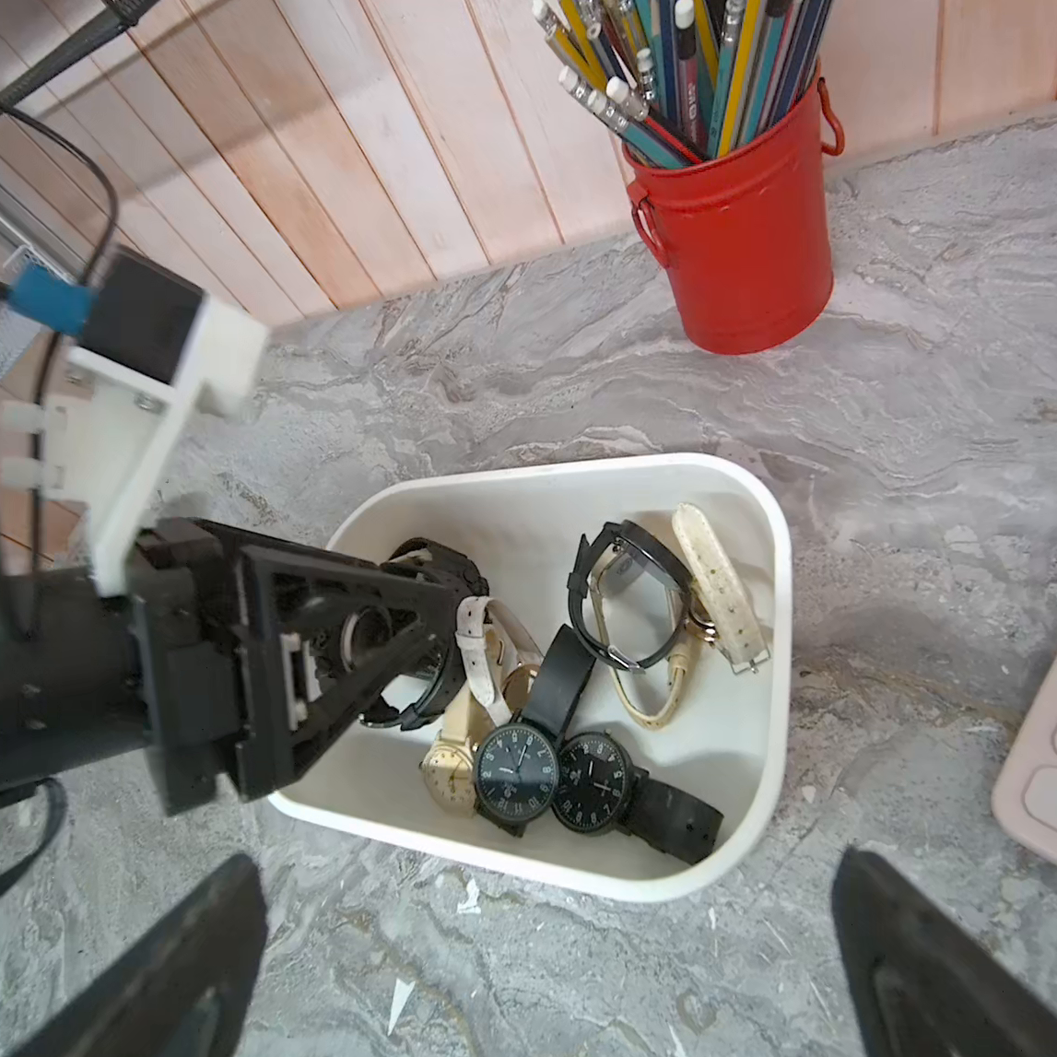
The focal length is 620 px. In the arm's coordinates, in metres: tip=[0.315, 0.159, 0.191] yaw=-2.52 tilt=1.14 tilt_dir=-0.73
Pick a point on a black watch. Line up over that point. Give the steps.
Black watch: at (607, 796)
Where the gripper would land: (771, 969)
Error right in the picture ≈ -0.056 m
Error up in the picture ≈ 0.060 m
Picture right, in the arm's axes = (cos(yaw), sin(yaw)) = (cos(-2.52), sin(-2.52)) = (-0.813, -0.582)
Picture up, in the arm's axes = (-sin(yaw), cos(yaw)) = (0.582, -0.813)
Move = error right × picture right + error up × picture up = -0.056 × (-0.813, -0.582) + 0.060 × (0.582, -0.813) = (0.080, -0.016) m
Target = tip + move = (0.315, 0.159) + (0.080, -0.016) = (0.395, 0.143) m
Length of the move = √(0.080² + (-0.016)²) = 0.082 m
Lined up before the move (within 0.02 m)? 0.082 ≥ 0.02, so no
